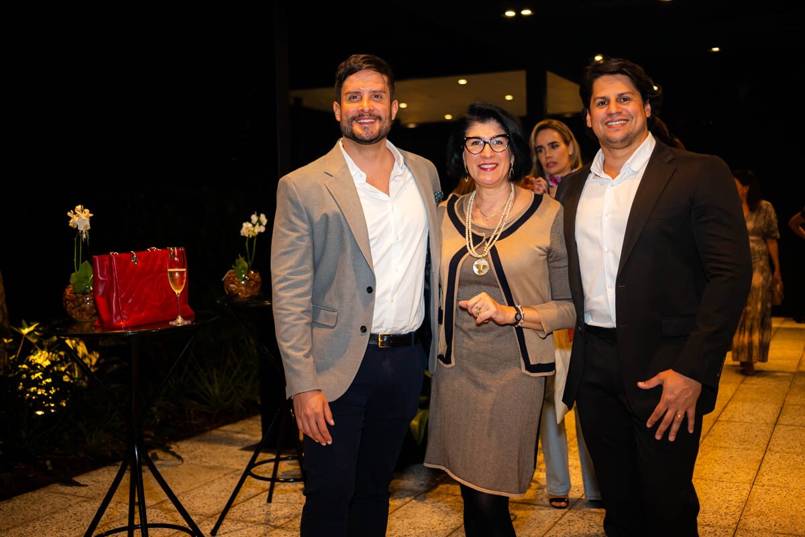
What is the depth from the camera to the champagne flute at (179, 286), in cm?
306.2
